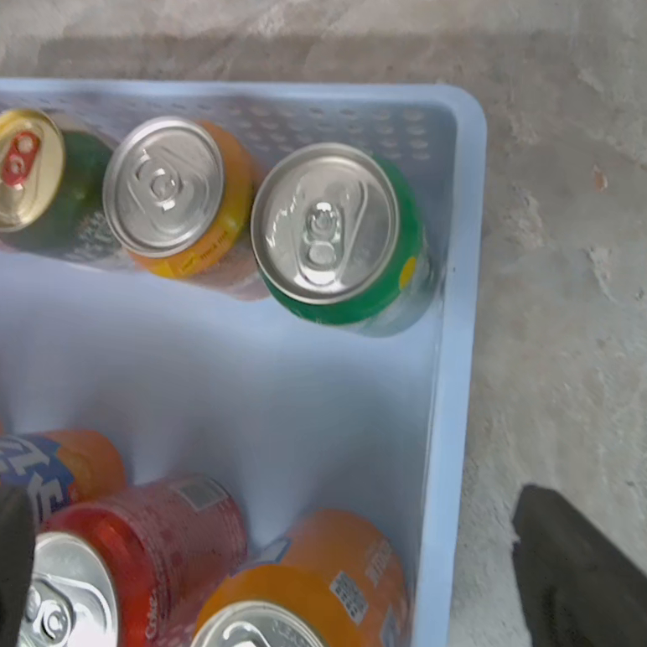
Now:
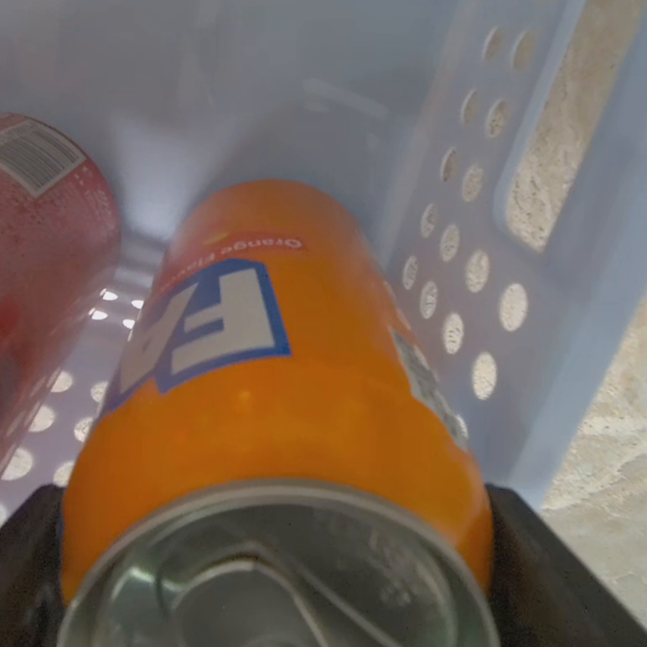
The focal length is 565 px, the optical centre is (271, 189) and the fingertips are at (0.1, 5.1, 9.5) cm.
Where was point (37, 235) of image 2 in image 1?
[195, 528]
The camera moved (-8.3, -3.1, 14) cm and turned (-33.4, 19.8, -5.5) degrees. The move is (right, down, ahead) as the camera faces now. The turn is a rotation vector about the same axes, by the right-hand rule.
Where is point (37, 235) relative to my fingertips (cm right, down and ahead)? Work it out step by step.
Same point in image 1: (195, 528)
Lens distortion: small, but non-square pixels can throw off triangulation
Depth ≈ 11.9 cm
Right of the camera = (x - centre x) * depth / focal length = (37 - 271) * 11.9 / 565 = -4.9 cm
Down from the camera = (y - centre y) * depth / focal length = (235 - 189) * 11.9 / 565 = 1.0 cm
Offset = (right, down, depth) - fingertips = (-4.9, 1.0, 11.9) - (0.1, 5.1, 9.5) = (-5.0, -4.1, 2.4) cm
Would closing now pinch that exact spot? no
